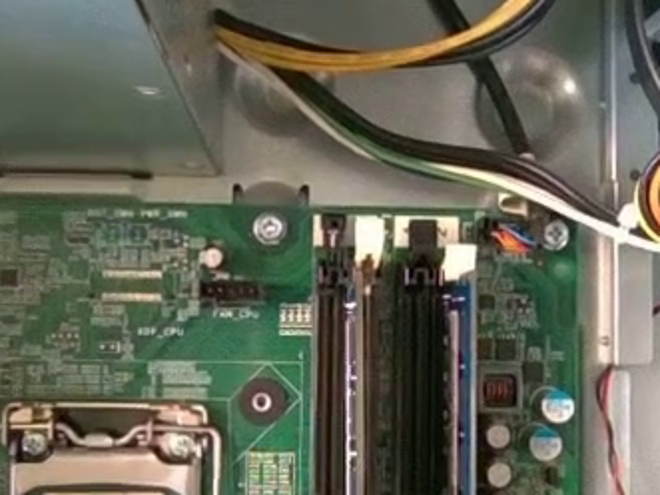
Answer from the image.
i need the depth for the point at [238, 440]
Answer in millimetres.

196 mm.

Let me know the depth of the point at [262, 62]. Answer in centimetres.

19.2 cm.

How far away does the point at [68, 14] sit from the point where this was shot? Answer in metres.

0.101 m.

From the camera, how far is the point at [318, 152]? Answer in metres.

0.216 m.

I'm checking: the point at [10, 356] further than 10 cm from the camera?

Yes.

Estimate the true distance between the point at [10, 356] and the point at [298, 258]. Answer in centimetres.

7.6 cm.

